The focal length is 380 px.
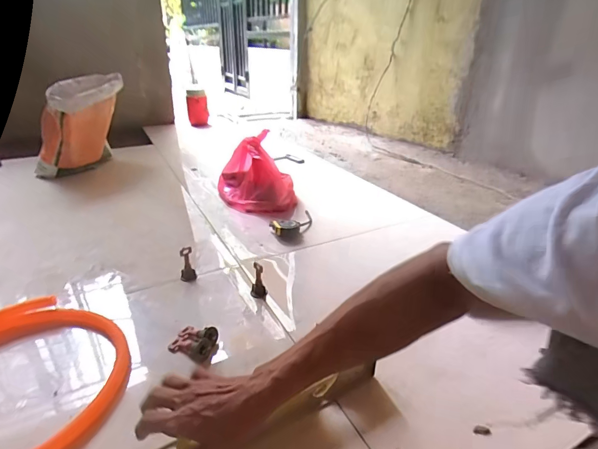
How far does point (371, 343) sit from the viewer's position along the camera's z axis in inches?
13.61

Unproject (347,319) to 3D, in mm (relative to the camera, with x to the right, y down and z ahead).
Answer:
(45, 88, 349)

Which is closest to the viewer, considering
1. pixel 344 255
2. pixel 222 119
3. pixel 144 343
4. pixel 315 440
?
pixel 315 440

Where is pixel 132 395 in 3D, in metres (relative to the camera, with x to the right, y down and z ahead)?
(-0.237, 0.244, 0.540)

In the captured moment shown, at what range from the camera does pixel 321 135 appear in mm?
2328

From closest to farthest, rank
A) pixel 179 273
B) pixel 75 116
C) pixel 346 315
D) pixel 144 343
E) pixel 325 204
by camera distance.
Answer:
pixel 346 315 → pixel 144 343 → pixel 179 273 → pixel 75 116 → pixel 325 204

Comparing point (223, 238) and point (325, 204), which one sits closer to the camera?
point (223, 238)

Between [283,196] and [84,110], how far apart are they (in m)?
0.86

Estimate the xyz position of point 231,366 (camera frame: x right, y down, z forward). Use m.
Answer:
(-0.108, 0.228, 0.606)

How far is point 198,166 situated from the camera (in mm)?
2329

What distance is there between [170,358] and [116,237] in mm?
477

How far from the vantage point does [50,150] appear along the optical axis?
1.33m

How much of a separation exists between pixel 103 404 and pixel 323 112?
2549 millimetres

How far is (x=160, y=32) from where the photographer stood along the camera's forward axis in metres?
2.07

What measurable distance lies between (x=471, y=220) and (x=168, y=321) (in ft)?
3.16

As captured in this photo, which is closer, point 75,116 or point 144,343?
point 144,343

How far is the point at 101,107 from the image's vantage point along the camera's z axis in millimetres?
1436

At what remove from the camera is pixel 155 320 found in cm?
69.0

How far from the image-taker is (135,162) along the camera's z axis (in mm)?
1654

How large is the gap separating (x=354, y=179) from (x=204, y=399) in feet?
3.81

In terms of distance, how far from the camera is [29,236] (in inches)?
37.68

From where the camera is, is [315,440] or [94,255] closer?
[315,440]

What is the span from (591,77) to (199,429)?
1.13 meters
